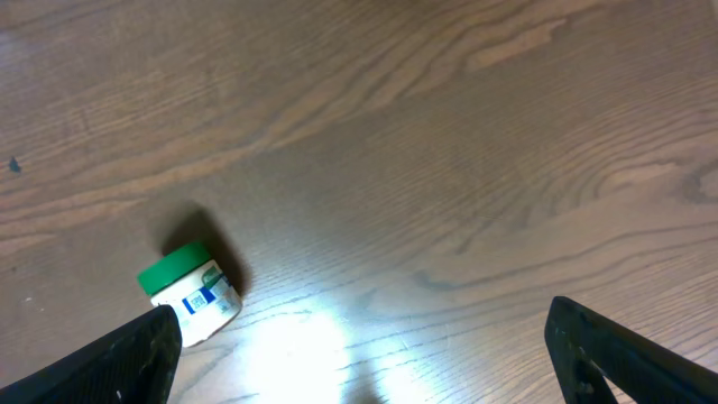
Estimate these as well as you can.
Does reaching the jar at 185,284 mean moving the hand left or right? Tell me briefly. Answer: Left, as far as I can tell.
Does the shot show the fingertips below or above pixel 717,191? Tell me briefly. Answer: The fingertips appear below pixel 717,191 in the shot.
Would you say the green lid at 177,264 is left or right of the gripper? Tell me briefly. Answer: I'd say left.
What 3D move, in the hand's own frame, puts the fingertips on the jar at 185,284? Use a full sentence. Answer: Move the gripper 15.2 cm to the left, 13.0 cm down and 18.9 cm forward.
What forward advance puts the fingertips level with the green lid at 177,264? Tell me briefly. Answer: The green lid at 177,264: 20.4 cm.
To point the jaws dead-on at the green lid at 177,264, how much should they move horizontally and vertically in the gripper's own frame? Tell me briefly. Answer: It's 16.4 cm to the left and 11.9 cm down.
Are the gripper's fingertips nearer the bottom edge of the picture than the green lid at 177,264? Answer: Yes.
